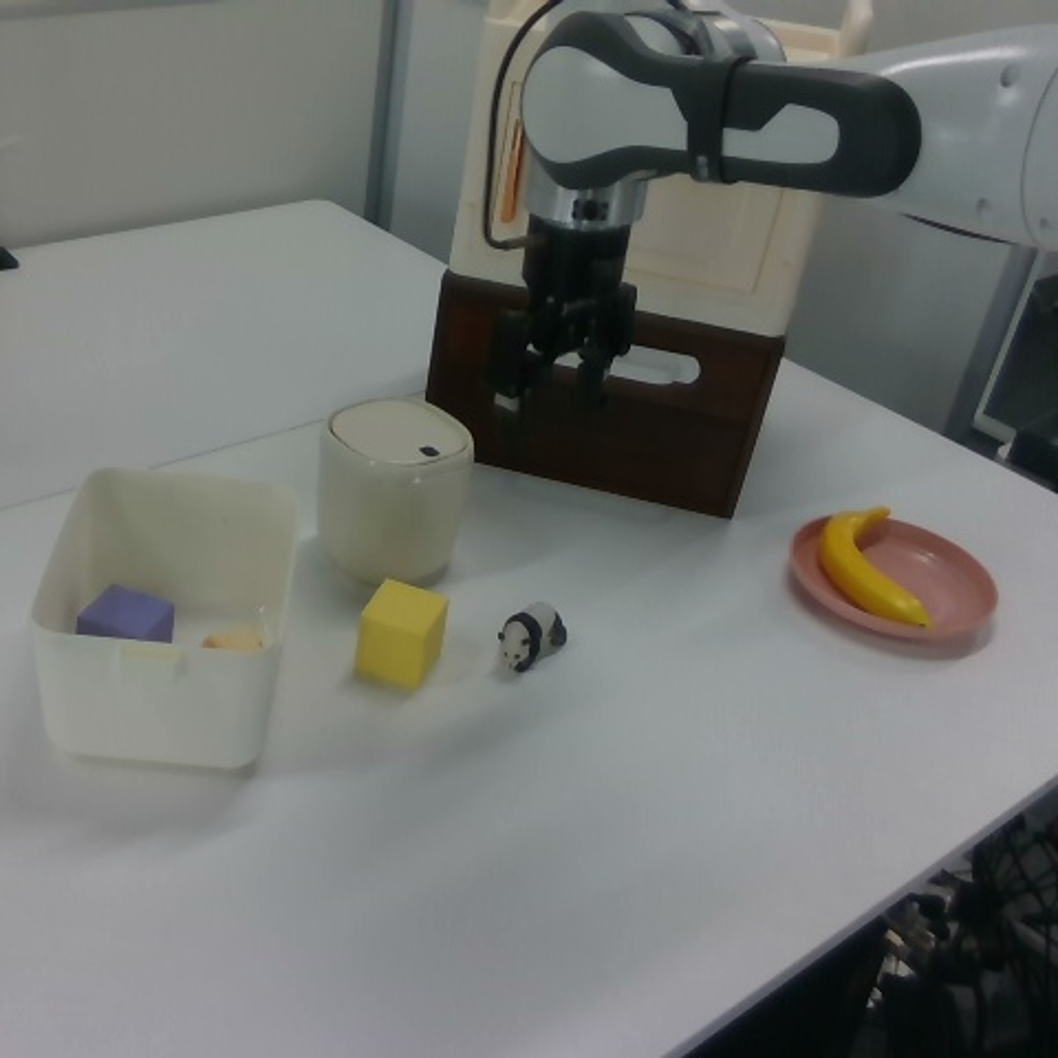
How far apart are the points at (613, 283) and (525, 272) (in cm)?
6.5
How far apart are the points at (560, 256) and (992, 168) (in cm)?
34.7
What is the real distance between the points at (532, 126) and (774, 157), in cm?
16.2
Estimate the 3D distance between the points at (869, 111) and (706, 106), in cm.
9.1
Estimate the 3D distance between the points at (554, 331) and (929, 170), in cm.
35.5
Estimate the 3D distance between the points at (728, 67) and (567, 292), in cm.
26.6
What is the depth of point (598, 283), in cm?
96.6
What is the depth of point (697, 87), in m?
0.730
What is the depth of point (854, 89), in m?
0.672
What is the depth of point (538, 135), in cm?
81.1
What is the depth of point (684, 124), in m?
0.740
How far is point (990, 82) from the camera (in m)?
0.648
